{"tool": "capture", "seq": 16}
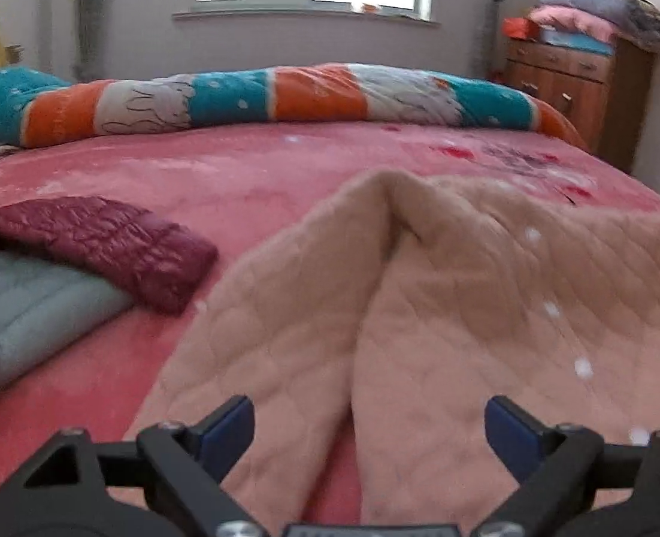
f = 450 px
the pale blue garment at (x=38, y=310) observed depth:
33 cm.
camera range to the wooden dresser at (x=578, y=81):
164 cm.
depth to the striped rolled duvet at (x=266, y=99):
104 cm.
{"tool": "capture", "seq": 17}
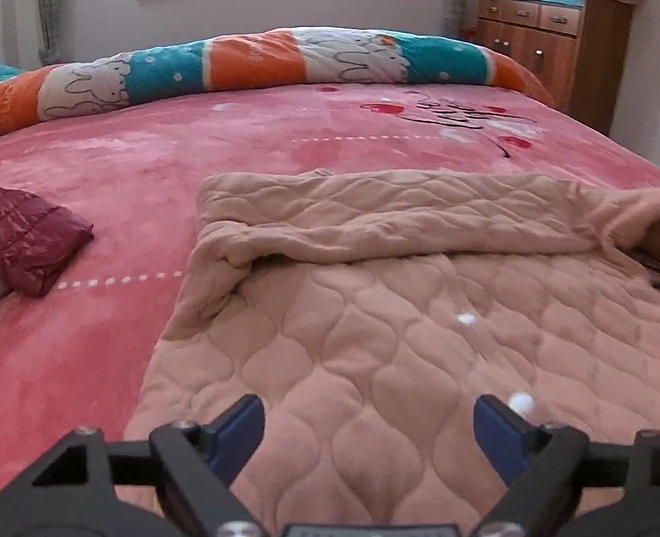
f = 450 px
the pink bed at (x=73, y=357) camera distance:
30 cm.
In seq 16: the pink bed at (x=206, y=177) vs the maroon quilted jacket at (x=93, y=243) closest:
The maroon quilted jacket.
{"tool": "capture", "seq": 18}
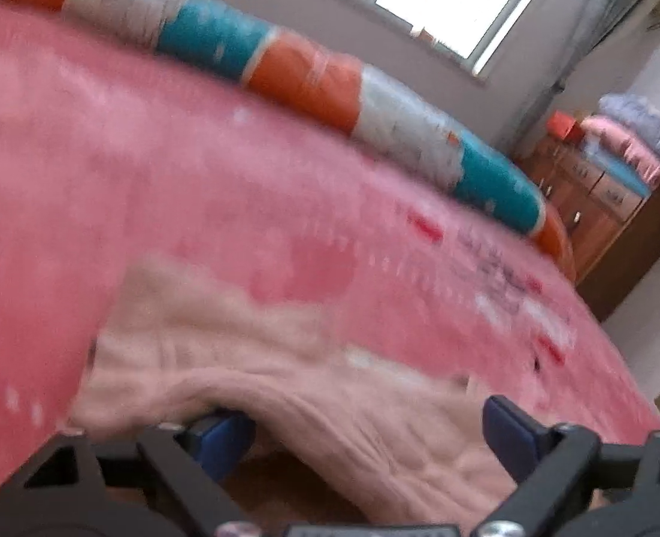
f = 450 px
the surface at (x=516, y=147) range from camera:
221 cm.
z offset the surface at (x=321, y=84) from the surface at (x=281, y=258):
45 cm.
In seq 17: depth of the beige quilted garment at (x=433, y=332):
27 cm.
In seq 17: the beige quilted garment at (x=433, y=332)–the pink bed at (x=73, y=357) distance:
26 cm.
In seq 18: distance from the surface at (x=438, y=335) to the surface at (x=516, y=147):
212 cm.
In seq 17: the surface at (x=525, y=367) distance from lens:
25 cm.
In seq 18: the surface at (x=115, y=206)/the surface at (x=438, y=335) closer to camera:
The surface at (x=115, y=206).
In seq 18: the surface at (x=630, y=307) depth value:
151 cm.
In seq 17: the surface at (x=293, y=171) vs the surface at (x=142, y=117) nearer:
The surface at (x=293, y=171).
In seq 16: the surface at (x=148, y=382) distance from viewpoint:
32 cm.
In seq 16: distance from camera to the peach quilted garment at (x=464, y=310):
35 cm.
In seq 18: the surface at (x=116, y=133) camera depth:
42 cm.
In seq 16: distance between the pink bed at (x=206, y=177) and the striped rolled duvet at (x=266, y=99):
46 cm.
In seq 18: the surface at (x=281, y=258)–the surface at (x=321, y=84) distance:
58 cm.
